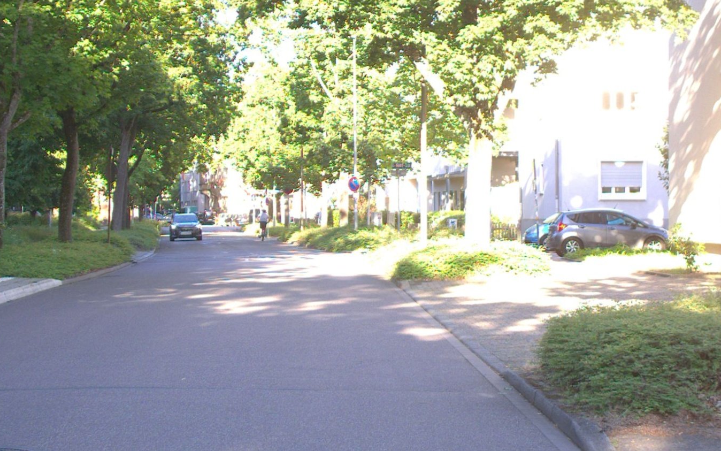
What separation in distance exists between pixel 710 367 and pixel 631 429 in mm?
808

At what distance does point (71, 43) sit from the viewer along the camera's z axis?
39787mm

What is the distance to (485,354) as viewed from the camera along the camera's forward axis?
65.7 ft

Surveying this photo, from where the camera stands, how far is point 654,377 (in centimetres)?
1288

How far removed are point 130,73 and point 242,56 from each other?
1423 inches

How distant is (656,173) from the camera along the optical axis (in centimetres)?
7019

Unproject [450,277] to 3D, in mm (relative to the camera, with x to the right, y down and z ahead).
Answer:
(1774, 1034, 36331)

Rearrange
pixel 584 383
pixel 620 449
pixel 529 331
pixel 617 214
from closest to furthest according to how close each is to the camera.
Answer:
pixel 620 449, pixel 584 383, pixel 529 331, pixel 617 214

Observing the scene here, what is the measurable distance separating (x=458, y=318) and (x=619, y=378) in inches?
499

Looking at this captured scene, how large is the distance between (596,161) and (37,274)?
3684cm

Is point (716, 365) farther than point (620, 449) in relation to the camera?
Yes

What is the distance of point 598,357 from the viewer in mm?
13863

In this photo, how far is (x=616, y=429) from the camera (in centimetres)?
1271

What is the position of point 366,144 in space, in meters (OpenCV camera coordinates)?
(0.26, -3.36, 76.15)

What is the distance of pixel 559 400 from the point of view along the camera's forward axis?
14.6 m

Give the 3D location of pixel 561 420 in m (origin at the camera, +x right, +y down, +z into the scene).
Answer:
(1.54, 1.48, 13.97)

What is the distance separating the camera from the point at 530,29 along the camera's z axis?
37.0m

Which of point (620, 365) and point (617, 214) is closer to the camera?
point (620, 365)

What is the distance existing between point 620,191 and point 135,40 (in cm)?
2977

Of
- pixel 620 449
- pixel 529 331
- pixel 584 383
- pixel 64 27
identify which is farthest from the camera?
pixel 64 27

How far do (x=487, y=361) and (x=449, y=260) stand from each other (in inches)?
699

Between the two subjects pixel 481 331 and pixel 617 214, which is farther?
pixel 617 214

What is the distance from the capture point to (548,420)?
14.3m
